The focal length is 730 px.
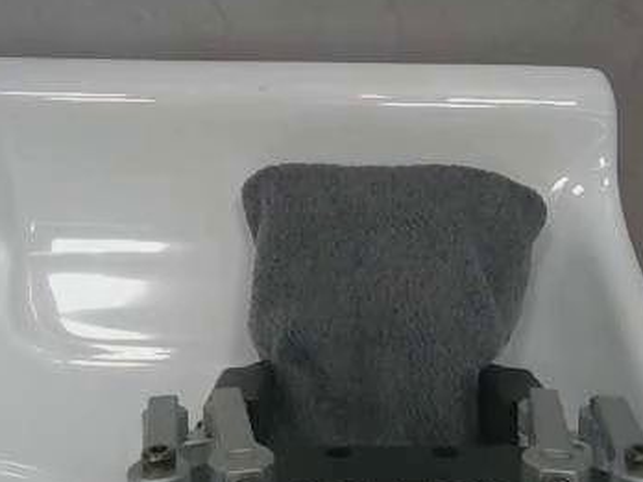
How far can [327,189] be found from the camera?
22.8cm

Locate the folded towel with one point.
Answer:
(392,296)

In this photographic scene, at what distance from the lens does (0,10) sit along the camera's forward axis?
0.793 feet

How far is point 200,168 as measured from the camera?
253 mm

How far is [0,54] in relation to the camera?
0.837 ft

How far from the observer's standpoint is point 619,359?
0.691 feet

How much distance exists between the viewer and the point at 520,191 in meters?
0.235

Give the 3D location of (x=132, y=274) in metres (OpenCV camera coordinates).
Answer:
(-0.067, 0.012, 0.258)

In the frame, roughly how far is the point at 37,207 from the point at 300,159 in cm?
9.5

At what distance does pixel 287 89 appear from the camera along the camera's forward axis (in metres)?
0.255

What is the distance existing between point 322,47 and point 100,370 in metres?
0.138

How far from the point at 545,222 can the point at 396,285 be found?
0.072 m

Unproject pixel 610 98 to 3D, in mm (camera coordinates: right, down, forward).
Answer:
(103, -51, 251)

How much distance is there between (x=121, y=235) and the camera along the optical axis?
25.8 centimetres

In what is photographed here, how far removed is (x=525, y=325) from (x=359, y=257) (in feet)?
0.226
